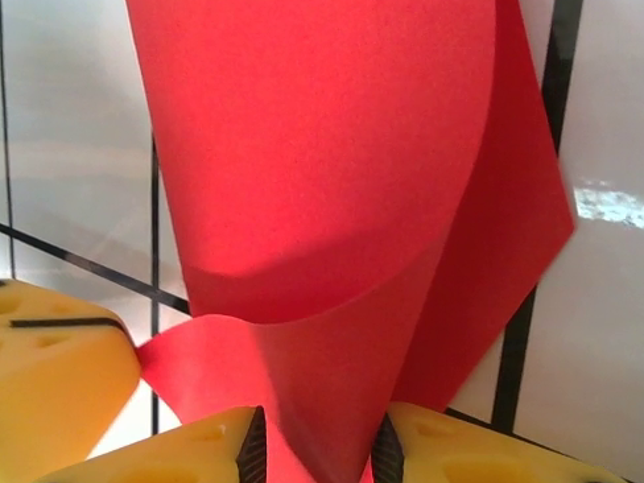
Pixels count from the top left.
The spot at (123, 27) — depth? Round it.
14 centimetres
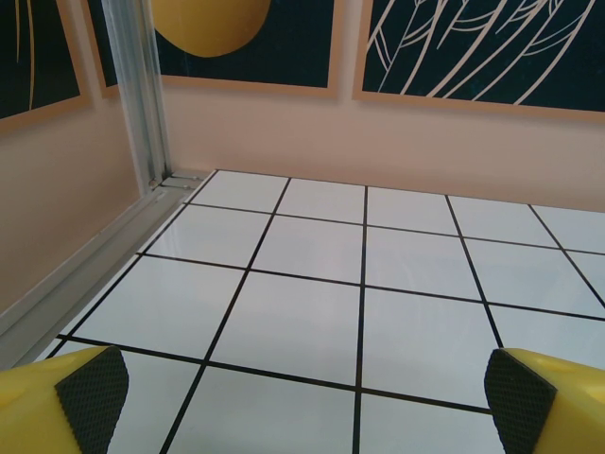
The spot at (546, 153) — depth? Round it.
44 centimetres
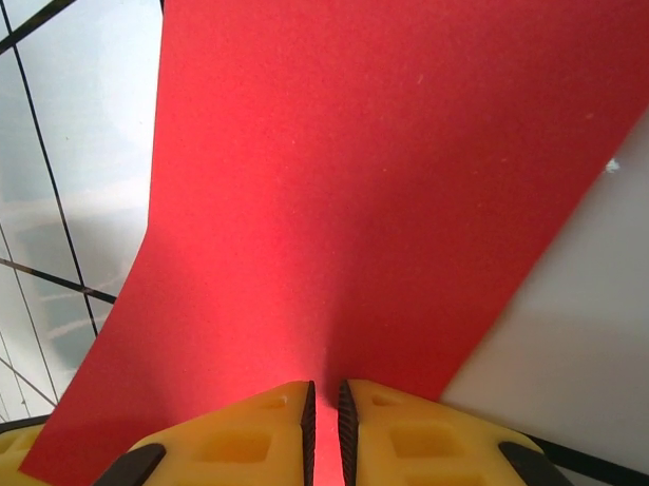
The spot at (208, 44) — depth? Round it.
9 centimetres
